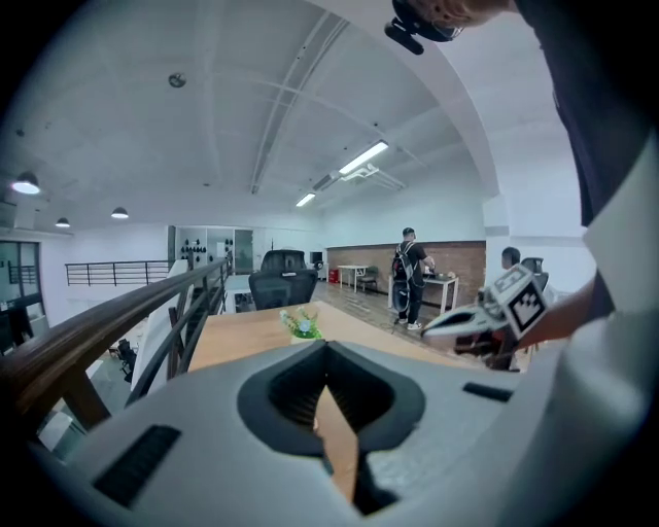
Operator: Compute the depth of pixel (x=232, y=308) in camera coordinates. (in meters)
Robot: Maybe 2.446 m.
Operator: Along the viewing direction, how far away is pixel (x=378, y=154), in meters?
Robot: It's roughly 2.788 m from the lens.
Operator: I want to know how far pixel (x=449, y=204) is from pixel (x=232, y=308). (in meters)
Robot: Looks like 4.557 m.
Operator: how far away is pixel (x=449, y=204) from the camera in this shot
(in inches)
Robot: 99.2 in or so.
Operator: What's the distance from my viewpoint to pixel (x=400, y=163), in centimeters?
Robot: Estimated at 296.3 cm.
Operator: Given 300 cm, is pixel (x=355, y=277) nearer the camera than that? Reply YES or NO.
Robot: NO
